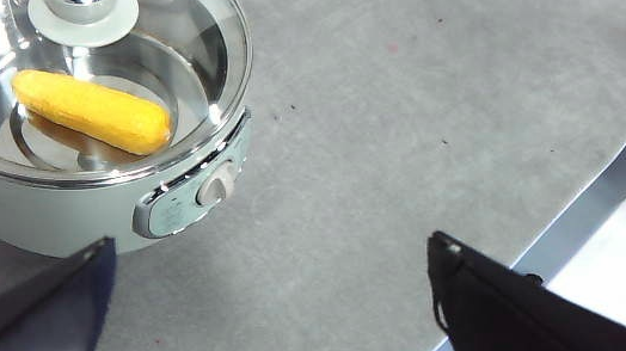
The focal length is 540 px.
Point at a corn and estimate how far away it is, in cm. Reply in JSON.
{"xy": [93, 111], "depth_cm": 41.8}
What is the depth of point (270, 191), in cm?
50.9
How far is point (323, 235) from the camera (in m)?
0.494
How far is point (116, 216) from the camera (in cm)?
37.0
